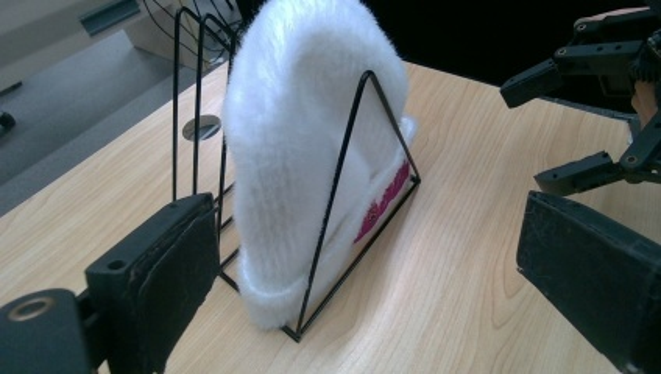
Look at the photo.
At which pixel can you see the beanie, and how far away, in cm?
(303, 131), 14.9 cm
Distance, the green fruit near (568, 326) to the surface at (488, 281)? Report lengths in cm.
Not in the image
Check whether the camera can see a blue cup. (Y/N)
N
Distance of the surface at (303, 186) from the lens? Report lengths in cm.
16.4 cm
